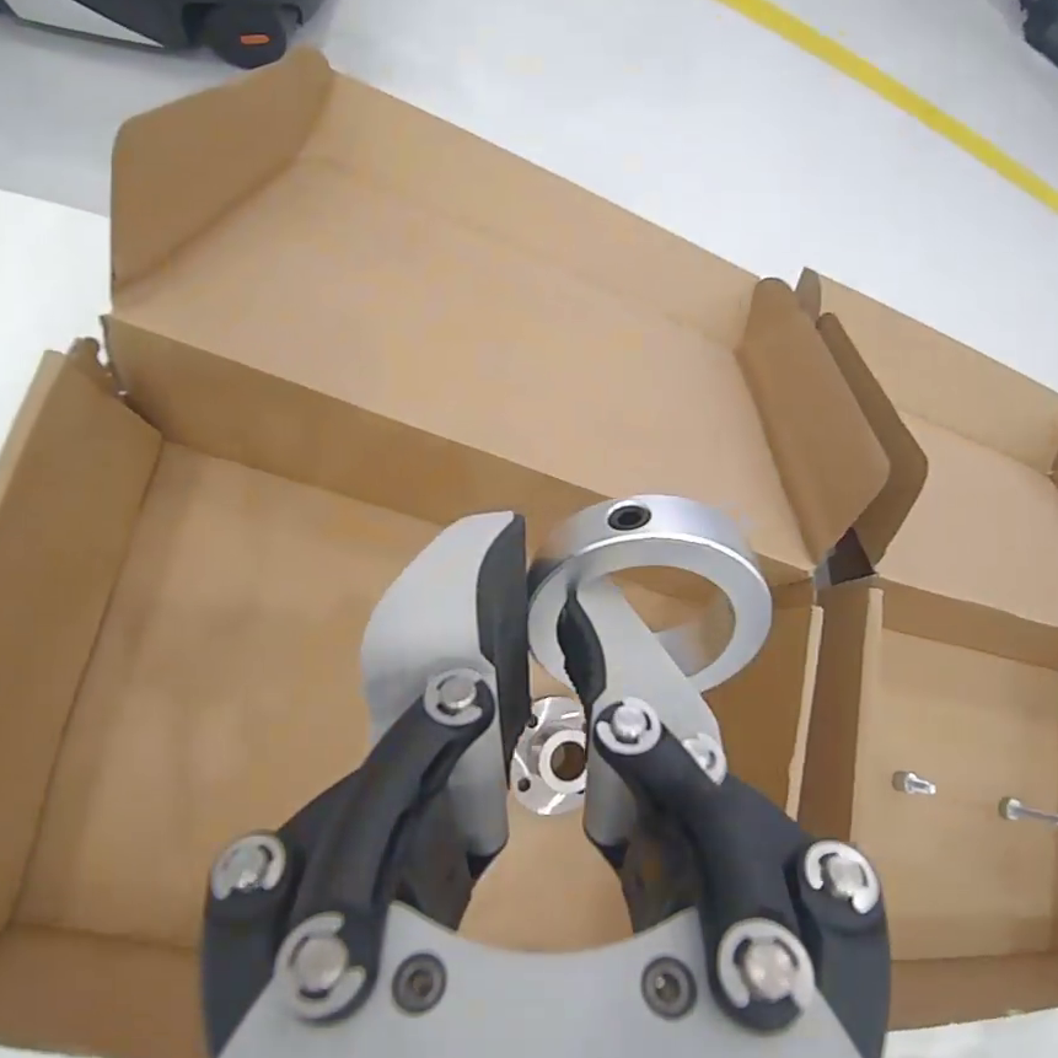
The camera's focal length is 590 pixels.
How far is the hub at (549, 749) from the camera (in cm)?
28.0
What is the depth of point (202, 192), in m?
0.230
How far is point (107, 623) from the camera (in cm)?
23.5
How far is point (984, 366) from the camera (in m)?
0.462
